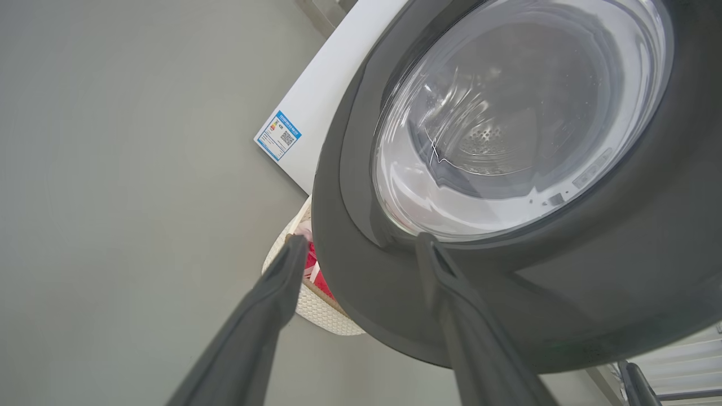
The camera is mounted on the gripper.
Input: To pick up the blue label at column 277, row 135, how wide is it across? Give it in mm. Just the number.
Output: 74
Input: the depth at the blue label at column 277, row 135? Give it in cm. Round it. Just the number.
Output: 64
